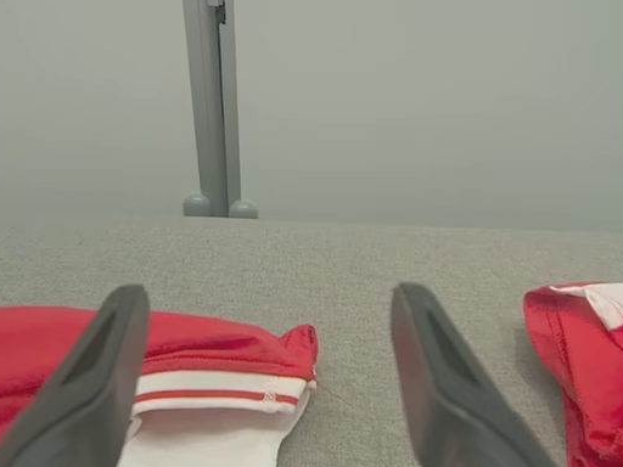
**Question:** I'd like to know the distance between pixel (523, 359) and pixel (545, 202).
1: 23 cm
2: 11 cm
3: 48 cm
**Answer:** 3: 48 cm

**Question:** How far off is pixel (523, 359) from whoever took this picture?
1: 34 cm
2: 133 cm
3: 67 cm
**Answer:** 1: 34 cm

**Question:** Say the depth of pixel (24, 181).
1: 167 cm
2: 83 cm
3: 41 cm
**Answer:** 2: 83 cm

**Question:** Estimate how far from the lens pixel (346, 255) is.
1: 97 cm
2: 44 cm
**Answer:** 2: 44 cm

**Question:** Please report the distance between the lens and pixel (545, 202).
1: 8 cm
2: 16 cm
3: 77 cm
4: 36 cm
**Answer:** 3: 77 cm

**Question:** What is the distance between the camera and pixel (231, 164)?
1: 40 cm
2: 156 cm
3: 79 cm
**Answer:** 3: 79 cm

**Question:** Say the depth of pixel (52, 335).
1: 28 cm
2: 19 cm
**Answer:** 1: 28 cm

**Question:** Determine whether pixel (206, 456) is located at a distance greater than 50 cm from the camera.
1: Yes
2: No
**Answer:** 2: No

